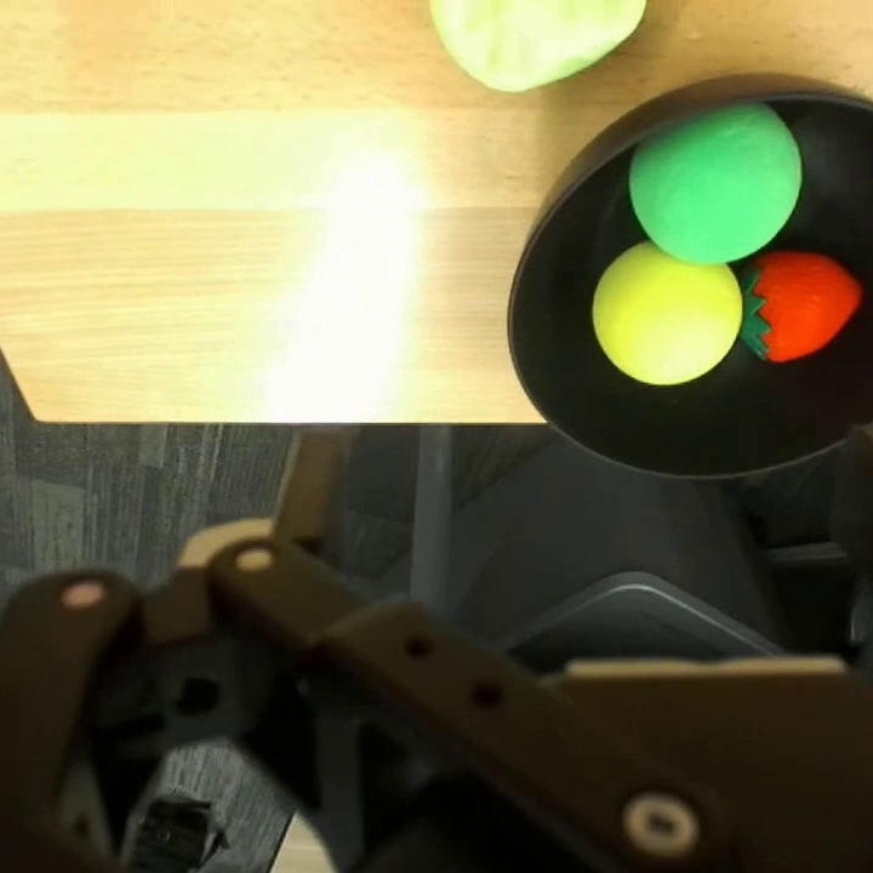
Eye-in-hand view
In a mirrored, selfie-style preview of this shot, which way from the yellow ball located at <666, 315> is the red strawberry located at <809, 306>: left or right?
Left
Would a robot that believes the yellow ball located at <666, 315> is further left than the red strawberry located at <809, 306> in this view be mistaken?
No
On which side should I place a label so it stays clear of the green ball located at <715, 181>, right or left?
Left
